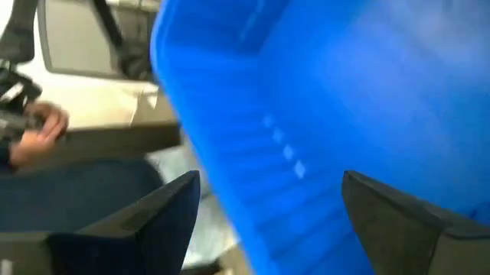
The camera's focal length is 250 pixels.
### Camera view: the bin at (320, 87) left or right of the gripper?
Looks like right.

### The bin: still ahead of the fingertips after they advance 20 cm in the direction they face? (Y/N)
Y

